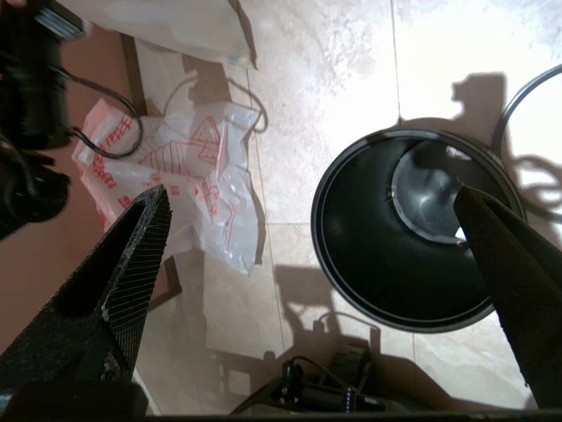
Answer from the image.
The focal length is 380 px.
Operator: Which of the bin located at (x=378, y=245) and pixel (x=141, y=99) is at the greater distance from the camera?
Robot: Pixel (x=141, y=99).
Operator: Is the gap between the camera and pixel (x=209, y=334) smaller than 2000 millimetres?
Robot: Yes.
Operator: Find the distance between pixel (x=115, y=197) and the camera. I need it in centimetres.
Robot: Approx. 82.7 centimetres.
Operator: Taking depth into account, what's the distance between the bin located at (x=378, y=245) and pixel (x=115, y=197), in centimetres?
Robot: Approx. 56.6 centimetres.
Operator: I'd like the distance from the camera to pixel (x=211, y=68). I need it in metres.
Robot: Approx. 0.843 metres.
